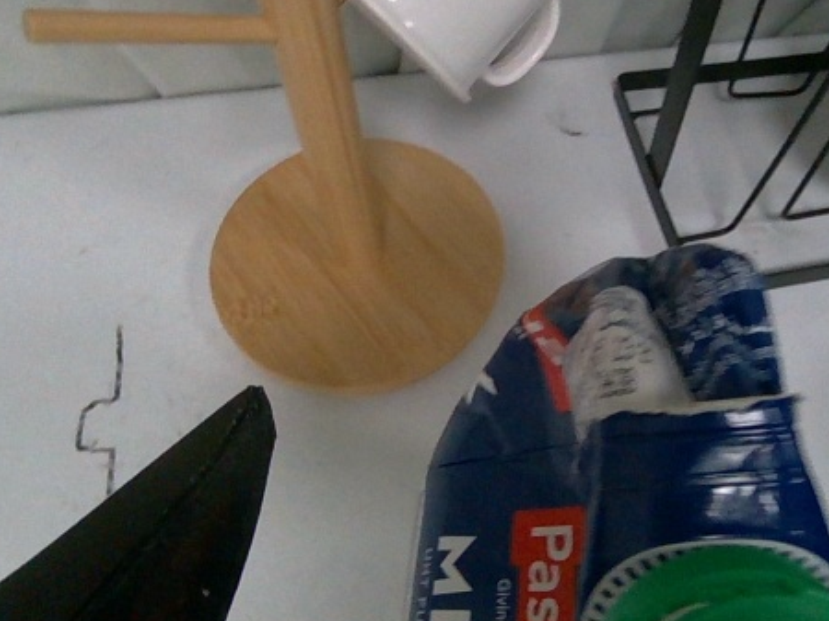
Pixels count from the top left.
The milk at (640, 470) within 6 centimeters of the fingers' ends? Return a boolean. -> True
